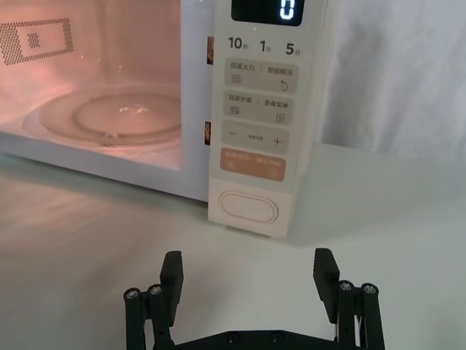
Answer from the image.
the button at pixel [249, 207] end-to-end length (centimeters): 5.7
